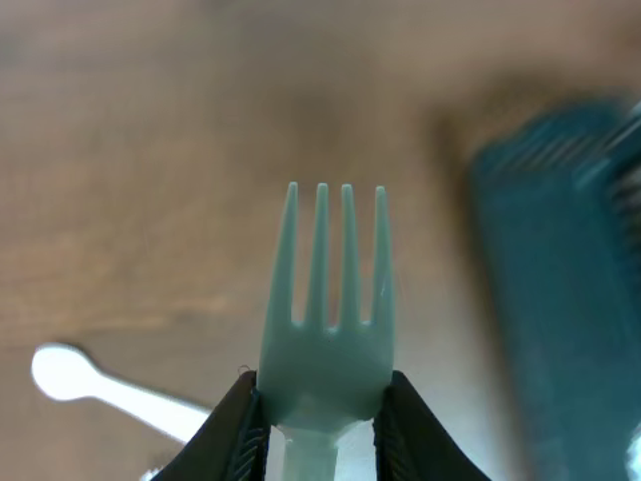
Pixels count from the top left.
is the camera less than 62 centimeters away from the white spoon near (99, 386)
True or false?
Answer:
True.
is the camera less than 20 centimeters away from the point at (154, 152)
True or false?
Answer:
False.
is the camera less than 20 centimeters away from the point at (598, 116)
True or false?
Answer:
False.
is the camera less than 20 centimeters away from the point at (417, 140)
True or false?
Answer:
False.
